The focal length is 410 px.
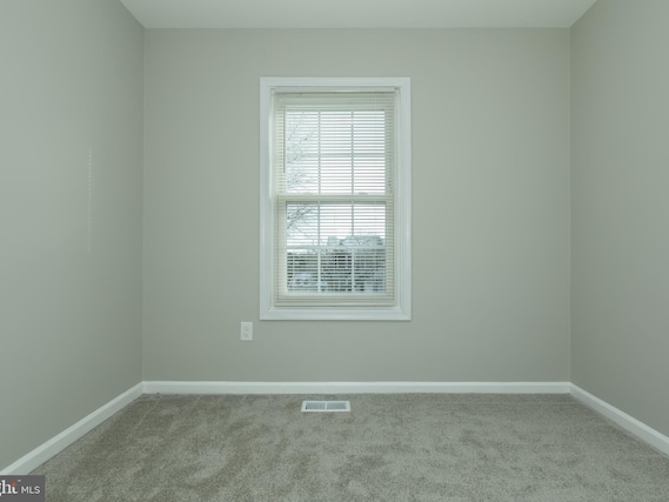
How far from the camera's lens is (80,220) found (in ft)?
7.53

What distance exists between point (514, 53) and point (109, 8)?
2.72 metres

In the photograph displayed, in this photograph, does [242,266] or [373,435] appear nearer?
[373,435]

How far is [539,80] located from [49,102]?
3.05 m

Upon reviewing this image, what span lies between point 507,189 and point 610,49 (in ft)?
3.34

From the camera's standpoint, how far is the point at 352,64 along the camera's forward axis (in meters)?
3.00

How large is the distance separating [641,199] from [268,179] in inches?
90.9

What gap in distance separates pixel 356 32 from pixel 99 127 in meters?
1.84

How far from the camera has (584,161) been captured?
2.78 metres

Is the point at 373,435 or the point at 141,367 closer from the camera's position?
the point at 373,435

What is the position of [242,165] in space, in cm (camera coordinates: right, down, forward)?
(-66, -62, 301)

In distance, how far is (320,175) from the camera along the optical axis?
309 centimetres

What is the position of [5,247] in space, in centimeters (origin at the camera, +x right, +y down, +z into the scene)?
(-140, -2, 178)

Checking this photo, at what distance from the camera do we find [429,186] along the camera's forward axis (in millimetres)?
2985

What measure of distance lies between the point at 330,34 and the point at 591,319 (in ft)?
8.75

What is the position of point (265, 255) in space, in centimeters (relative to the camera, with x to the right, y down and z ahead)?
(-50, 3, 301)

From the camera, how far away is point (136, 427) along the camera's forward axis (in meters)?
2.41

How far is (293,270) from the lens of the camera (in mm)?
3120

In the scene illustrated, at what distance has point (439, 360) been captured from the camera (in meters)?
2.98

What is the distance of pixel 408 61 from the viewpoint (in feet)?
9.82
